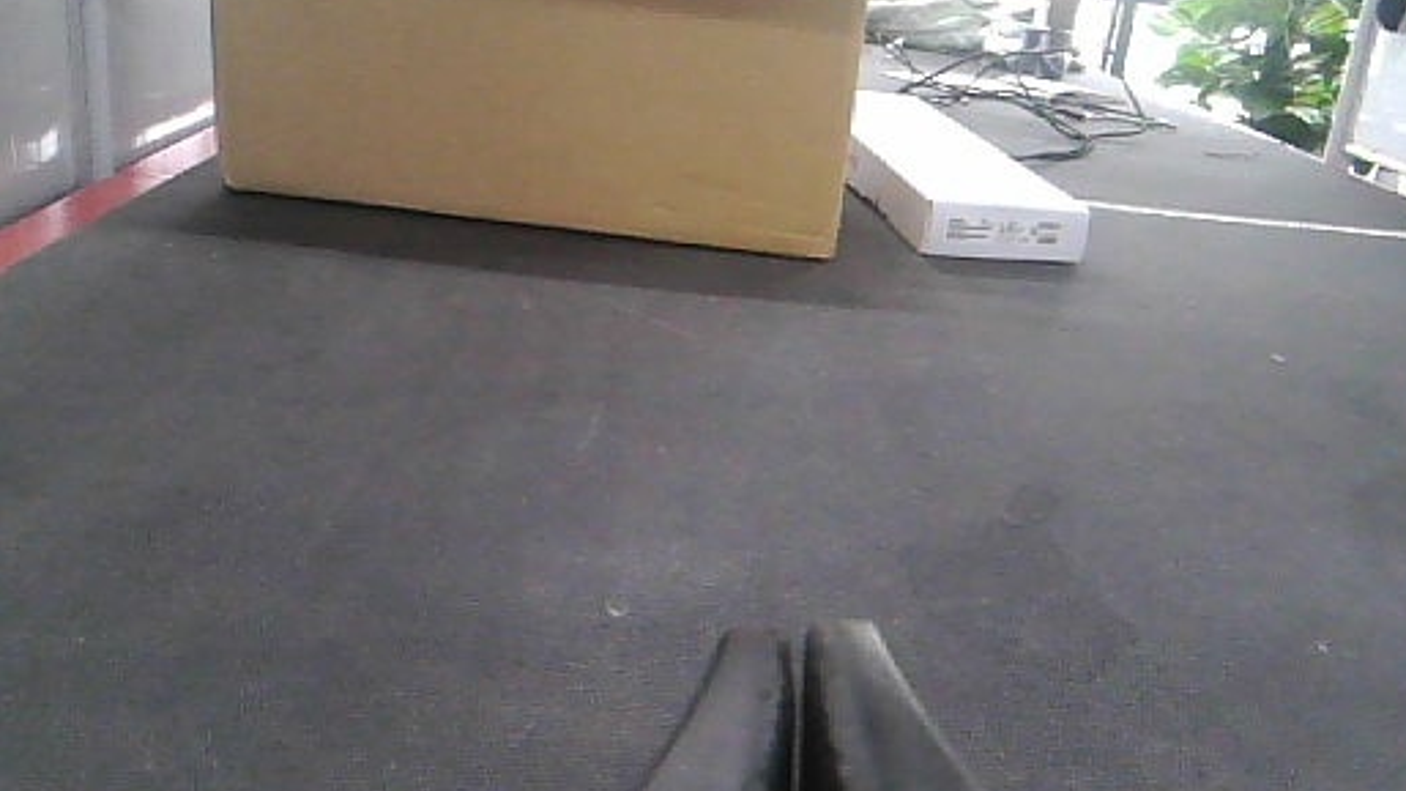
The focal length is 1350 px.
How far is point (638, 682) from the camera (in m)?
0.45
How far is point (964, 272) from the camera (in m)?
1.03
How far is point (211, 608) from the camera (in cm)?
46.7
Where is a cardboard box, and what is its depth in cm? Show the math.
Pixel: (455, 36)
Opposite edges: (214, 8), (855, 85)
Span in the image = √((855 − 214)² + (85 − 8)²) = 646 px
Actual span ≈ 44.2 cm
Depth = focal length × actual span / span in the image = 1350 × 44.2 / 646 = 92.4 cm
